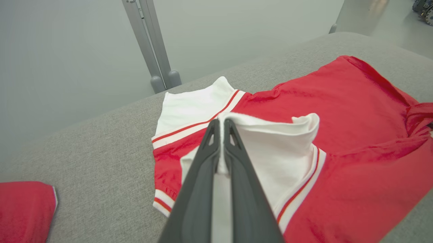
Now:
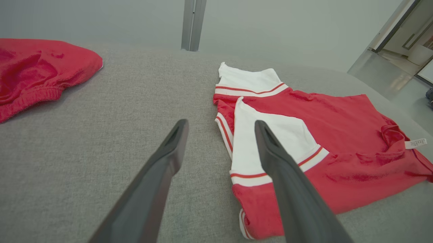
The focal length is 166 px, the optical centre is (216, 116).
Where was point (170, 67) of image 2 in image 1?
[148, 149]
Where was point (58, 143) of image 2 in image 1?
out of view
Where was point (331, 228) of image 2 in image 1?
on the gripper
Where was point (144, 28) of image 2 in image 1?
[100, 74]
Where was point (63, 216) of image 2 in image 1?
out of view
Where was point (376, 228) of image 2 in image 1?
out of view
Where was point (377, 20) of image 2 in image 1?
out of view
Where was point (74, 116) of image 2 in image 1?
out of view
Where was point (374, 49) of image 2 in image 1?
out of view
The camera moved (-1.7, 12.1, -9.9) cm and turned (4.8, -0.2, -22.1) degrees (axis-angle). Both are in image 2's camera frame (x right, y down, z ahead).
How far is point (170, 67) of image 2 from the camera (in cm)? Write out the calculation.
Same point in image 1: (148, 149)
Lens distortion: small
Without the rotation = (148, 149) rotated by (-4.8, 0.2, 22.1) degrees = (138, 135)
Shift in y = 135 - 67 = 68 px
Pixels from centre = 135 - 116 = 19 px
Depth = (focal length * move down - pixels from centre * move ahead) / shift = (166 * 12.1 - 19 * (-9.9)) / 68 = (2008.6 - (-188.1)) / 68 = 2196.7 / 68 = 32.3 cm
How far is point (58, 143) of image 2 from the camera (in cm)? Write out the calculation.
Same point in image 1: out of view, so can't triangulate
Depth by eye: about 17.0 cm
